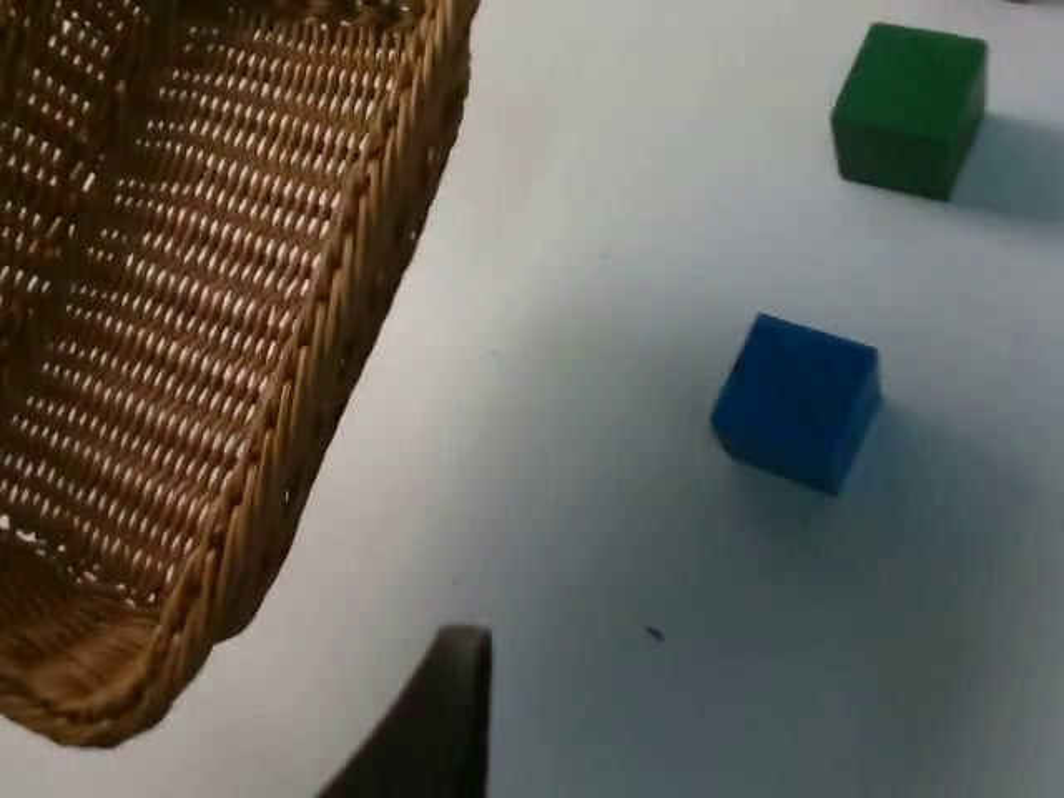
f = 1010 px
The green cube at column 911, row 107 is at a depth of 42.6 cm.
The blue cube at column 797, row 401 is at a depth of 39.6 cm.
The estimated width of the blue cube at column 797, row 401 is 6.3 cm.
